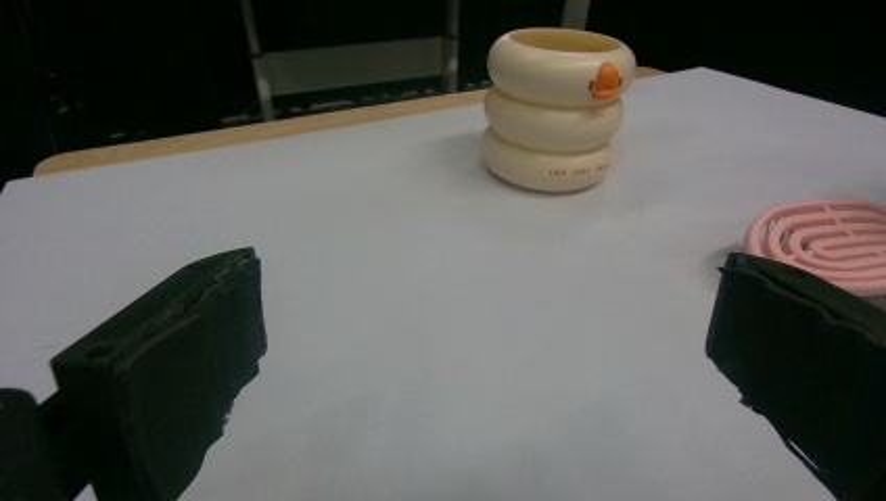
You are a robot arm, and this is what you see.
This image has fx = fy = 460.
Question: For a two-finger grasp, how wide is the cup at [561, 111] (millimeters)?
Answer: approximately 96 mm

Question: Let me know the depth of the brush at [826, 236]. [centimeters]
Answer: approximately 24.9 cm

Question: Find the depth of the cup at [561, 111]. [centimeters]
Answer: approximately 30.1 cm

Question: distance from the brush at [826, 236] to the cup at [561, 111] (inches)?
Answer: approximately 6.6 in

